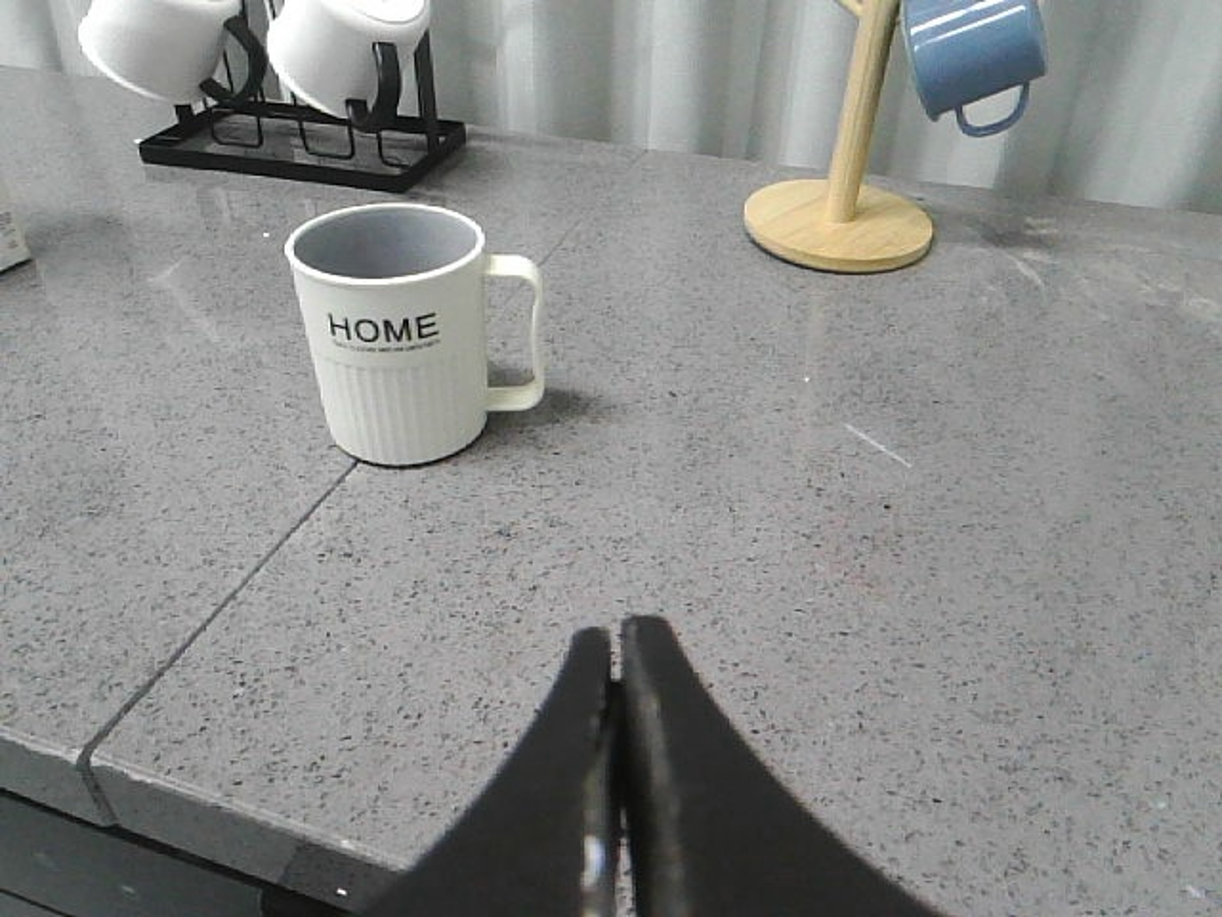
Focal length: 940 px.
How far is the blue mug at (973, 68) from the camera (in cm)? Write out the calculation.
Physical span ≈ 7.2 cm
Endpoints: (913, 68), (1045, 68)
Span in the image = 1045 − 913 = 132 px
Distance from the camera = focal length × physical span ÷ span in the image = 940 × 7.2 ÷ 132 = 51.3 cm
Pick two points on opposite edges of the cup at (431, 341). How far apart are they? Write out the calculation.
Physical span ≈ 11.7 cm
Endpoints: (397, 203), (458, 450)
Span in the image = √((458 − 397)² + (450 − 203)²) = 254 px
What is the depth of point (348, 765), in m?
0.307
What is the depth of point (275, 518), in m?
0.402
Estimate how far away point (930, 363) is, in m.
0.515
